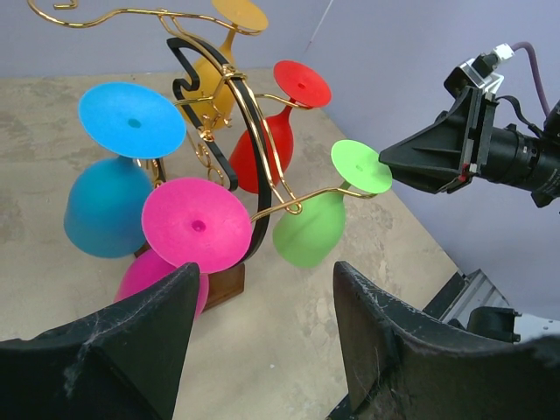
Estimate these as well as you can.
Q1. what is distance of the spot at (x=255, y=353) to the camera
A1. Roughly 47.0 centimetres.

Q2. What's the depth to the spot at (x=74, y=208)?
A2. Roughly 30.6 centimetres.

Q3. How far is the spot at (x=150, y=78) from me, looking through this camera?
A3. Roughly 69.8 centimetres.

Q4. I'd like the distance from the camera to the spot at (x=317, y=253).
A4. Roughly 44.2 centimetres.

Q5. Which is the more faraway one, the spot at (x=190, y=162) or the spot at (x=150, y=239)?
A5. The spot at (x=190, y=162).

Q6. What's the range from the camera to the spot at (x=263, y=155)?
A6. Roughly 29.9 centimetres.

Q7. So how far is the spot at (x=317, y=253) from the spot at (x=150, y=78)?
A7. Roughly 52.6 centimetres.

